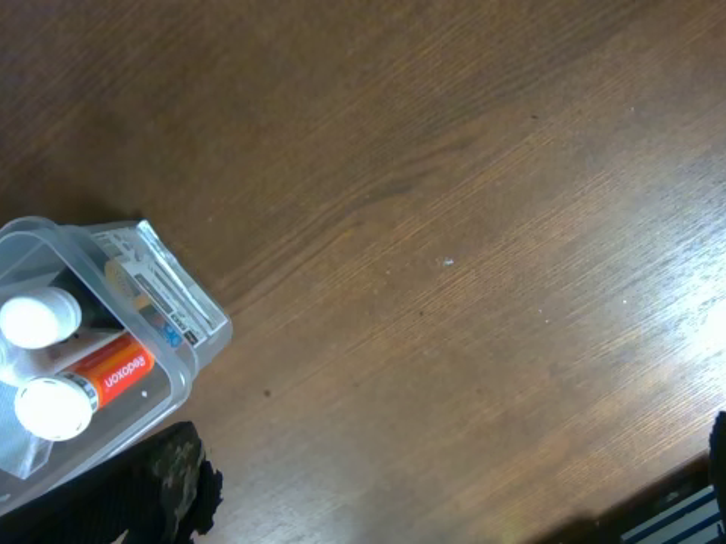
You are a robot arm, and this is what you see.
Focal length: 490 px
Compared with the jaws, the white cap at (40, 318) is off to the left.
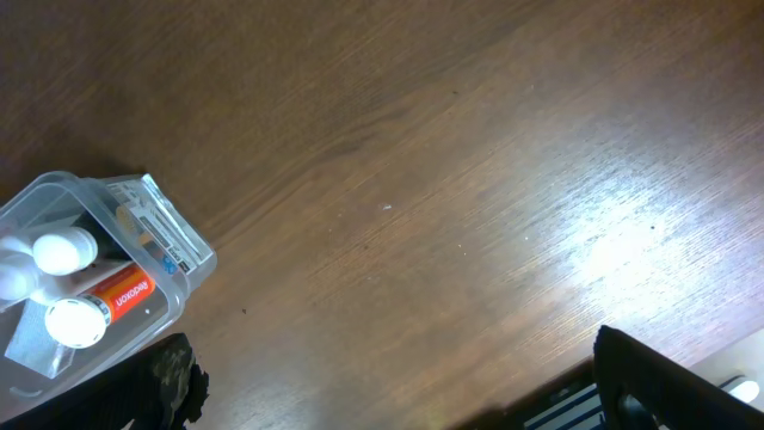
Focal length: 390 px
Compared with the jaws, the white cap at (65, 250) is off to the left.
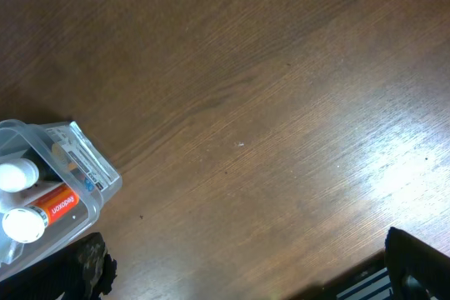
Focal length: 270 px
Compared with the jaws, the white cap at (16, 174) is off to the left.
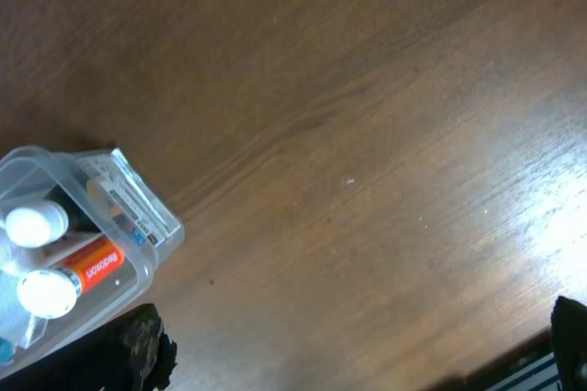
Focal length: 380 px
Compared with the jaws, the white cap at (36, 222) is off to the left.
